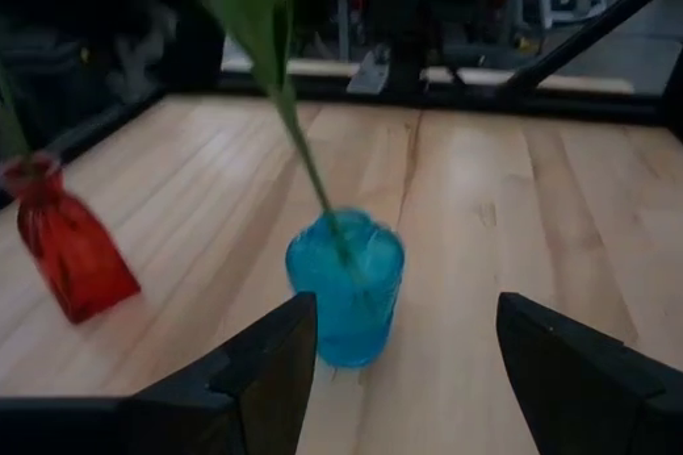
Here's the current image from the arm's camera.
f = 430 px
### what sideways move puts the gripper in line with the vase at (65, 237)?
Left 21.8 centimetres

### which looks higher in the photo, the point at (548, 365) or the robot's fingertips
The robot's fingertips

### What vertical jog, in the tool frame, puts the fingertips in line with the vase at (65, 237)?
Down 3.9 centimetres

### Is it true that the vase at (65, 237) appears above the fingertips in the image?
Yes

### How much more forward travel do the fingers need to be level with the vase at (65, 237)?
Approximately 17.0 centimetres

